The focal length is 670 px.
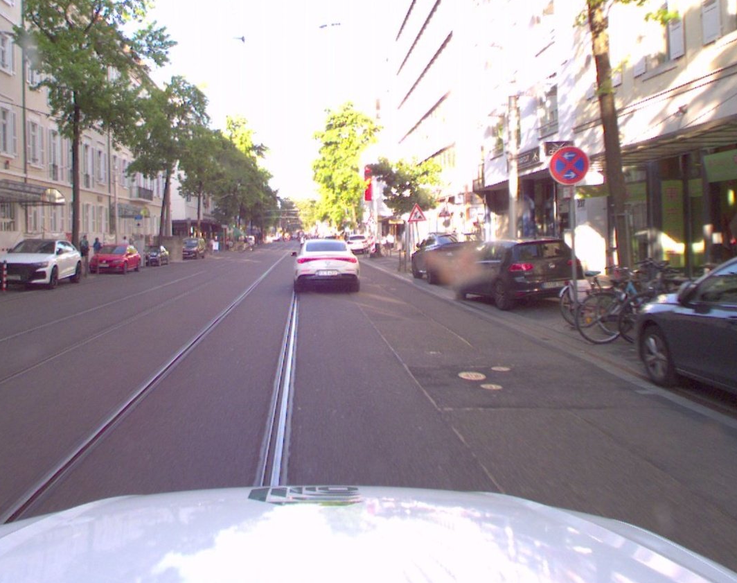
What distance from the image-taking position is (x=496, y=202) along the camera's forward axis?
120ft

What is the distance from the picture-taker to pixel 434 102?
142 ft

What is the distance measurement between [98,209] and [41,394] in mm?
41400

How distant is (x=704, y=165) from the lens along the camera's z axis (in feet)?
51.9

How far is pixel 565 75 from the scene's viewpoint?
22537mm

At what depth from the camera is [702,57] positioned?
15.1m

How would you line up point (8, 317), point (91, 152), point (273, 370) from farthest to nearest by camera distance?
point (91, 152), point (8, 317), point (273, 370)

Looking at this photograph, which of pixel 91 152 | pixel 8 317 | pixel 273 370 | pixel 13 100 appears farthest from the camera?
pixel 91 152

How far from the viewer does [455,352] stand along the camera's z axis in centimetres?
888

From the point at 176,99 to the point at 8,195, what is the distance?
20442mm

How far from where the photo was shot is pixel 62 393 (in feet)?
21.1

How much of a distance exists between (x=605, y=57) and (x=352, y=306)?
671 centimetres

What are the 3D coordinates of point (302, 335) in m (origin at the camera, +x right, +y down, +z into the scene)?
(-1.08, 0.62, 10.20)

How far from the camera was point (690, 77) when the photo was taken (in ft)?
51.3

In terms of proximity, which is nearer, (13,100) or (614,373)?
(614,373)

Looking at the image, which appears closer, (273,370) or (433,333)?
(273,370)

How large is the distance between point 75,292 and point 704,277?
57.6 feet

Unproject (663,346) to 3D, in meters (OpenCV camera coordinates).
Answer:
(2.92, 0.52, 7.29)

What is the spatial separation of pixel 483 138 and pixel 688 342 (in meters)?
27.1

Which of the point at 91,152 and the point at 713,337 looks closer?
the point at 713,337

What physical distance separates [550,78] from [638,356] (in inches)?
678

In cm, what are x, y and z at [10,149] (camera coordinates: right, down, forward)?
(-1760, -680, 3040)

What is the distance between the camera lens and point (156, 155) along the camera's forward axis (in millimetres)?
42607
